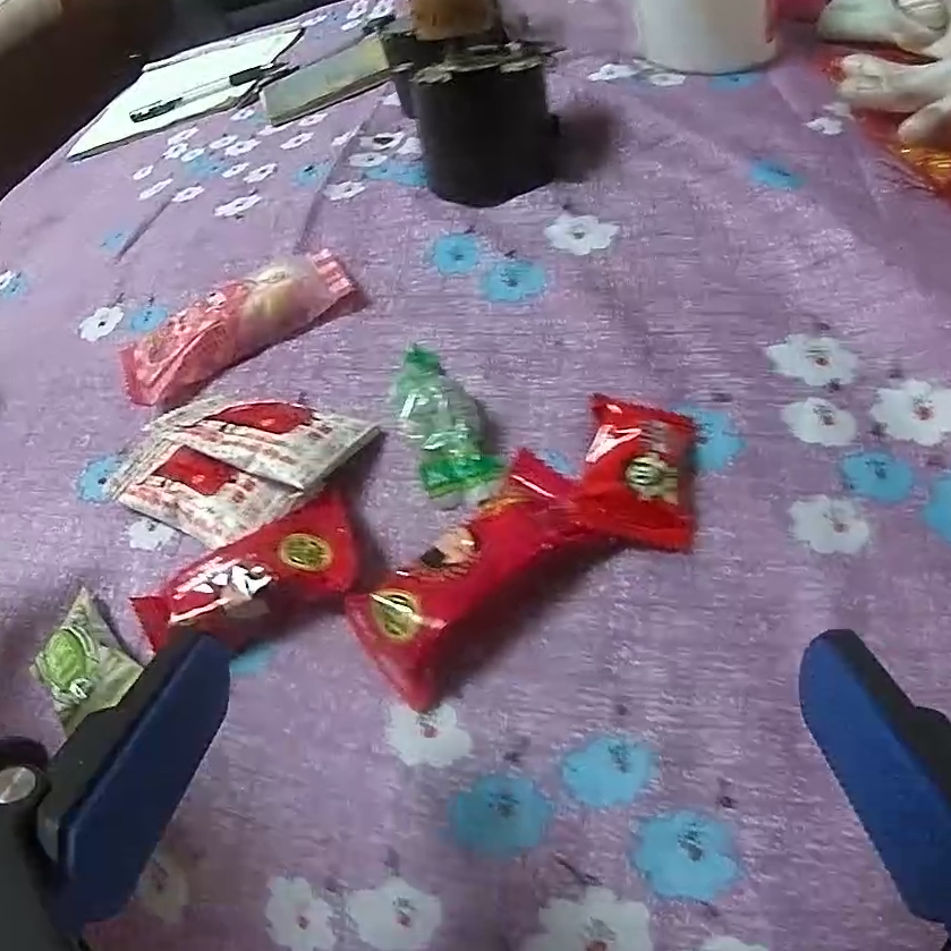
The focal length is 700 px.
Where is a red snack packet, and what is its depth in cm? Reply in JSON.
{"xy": [635, 468], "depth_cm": 17.2}
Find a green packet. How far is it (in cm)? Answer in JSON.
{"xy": [81, 662], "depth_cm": 16.0}
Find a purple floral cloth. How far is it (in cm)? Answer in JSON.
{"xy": [597, 898], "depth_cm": 12.1}
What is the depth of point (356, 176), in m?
0.324
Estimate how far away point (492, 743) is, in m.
0.148
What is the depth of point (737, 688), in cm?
14.5
